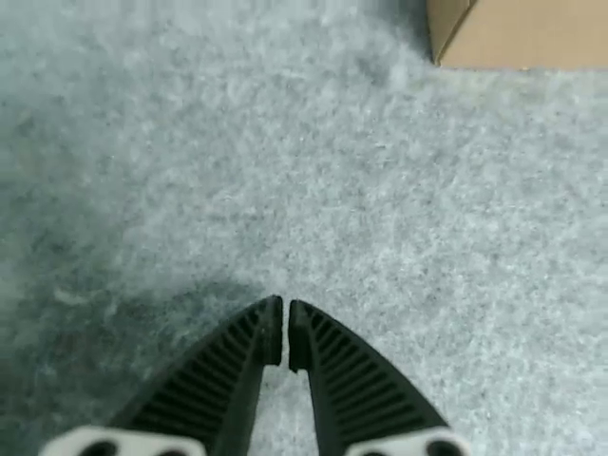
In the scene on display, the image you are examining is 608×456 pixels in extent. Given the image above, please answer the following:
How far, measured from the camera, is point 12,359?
0.434 ft

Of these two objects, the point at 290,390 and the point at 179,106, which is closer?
the point at 290,390

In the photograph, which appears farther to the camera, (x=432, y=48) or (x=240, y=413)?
(x=432, y=48)

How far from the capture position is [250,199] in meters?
0.15

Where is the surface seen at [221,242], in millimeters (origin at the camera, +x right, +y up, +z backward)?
(-32, -5, -148)

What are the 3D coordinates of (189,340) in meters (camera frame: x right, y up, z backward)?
(-0.040, -0.036, -0.138)

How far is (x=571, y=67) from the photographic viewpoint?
0.18 meters

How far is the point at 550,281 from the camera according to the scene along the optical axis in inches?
6.18

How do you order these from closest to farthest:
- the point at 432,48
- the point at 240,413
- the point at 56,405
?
the point at 240,413 < the point at 56,405 < the point at 432,48

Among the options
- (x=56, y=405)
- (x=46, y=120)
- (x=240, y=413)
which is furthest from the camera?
(x=46, y=120)

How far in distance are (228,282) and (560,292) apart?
0.12 metres

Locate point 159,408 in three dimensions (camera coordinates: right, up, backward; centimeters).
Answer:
(-3.0, -3.4, -8.2)

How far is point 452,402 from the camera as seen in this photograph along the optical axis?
0.14 metres

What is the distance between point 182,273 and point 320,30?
11.1 centimetres

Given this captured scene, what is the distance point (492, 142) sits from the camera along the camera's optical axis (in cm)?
16.9

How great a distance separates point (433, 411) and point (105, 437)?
0.195 ft

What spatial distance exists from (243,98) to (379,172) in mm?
59

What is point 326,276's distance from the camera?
0.15m

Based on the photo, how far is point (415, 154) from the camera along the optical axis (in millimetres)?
165

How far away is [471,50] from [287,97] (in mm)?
74

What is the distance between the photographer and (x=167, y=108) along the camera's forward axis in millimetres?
160

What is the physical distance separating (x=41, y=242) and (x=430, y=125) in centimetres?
14.5

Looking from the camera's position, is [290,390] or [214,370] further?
[290,390]
